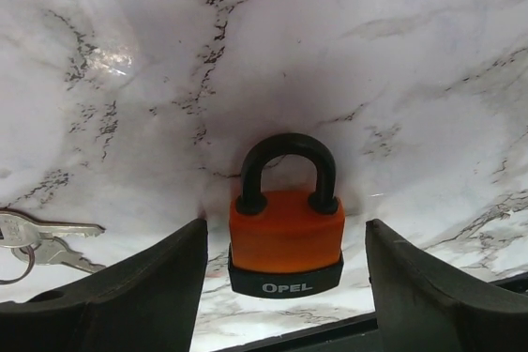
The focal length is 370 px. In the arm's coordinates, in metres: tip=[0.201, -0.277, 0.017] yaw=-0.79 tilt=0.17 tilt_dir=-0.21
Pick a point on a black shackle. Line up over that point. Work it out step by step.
Black shackle: at (250, 203)
Where the gripper would land: (286, 225)
Gap right in the picture ≈ -0.012 m
Gap up in the picture ≈ 0.020 m
Picture right, in the arm's axes = (cos(yaw), sin(yaw)) = (cos(-0.79), sin(-0.79)) = (0.704, -0.710)
Picture up, in the arm's axes = (-sin(yaw), cos(yaw)) = (0.710, 0.704)
Move = gap right × picture right + gap up × picture up = -0.012 × (0.704, -0.710) + 0.020 × (0.710, 0.704) = (0.006, 0.023) m
New position = tip + move = (0.201, -0.277) + (0.006, 0.023) = (0.207, -0.254) m
Distance to move = √(0.006² + 0.023²) = 0.024 m
Lined up before the move (within 0.02 m)? 0.024 ≥ 0.02, so no
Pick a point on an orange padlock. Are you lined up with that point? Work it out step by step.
Orange padlock: at (286, 231)
Where the gripper would land: (286, 225)
Gap right in the picture ≈ -0.001 m
Gap up in the picture ≈ 0.015 m
Picture right, in the arm's axes = (cos(yaw), sin(yaw)) = (cos(-0.79), sin(-0.79)) = (0.704, -0.710)
Picture up, in the arm's axes = (-sin(yaw), cos(yaw)) = (0.710, 0.704)
Move = gap right × picture right + gap up × picture up = -0.001 × (0.704, -0.710) + 0.015 × (0.710, 0.704) = (0.010, 0.011) m
New position = tip + move = (0.201, -0.277) + (0.010, 0.011) = (0.211, -0.266) m
Distance to move = √(0.010² + 0.011²) = 0.015 m
Lined up (within 0.02 m)? 0.015 < 0.02, so yes
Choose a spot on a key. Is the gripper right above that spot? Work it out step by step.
Key: at (20, 231)
Where the gripper would land: (286, 225)
Gap right in the picture ≈ -0.101 m
Gap up in the picture ≈ 0.007 m
Picture right, in the arm's axes = (cos(yaw), sin(yaw)) = (cos(-0.79), sin(-0.79)) = (0.704, -0.710)
Picture up, in the arm's axes = (-sin(yaw), cos(yaw)) = (0.710, 0.704)
Move = gap right × picture right + gap up × picture up = -0.101 × (0.704, -0.710) + 0.007 × (0.710, 0.704) = (-0.066, 0.077) m
New position = tip + move = (0.201, -0.277) + (-0.066, 0.077) = (0.135, -0.200) m
Distance to move = √((-0.066)² + 0.077²) = 0.101 m
Lined up (within 0.02 m)? 0.101 ≥ 0.02, so no
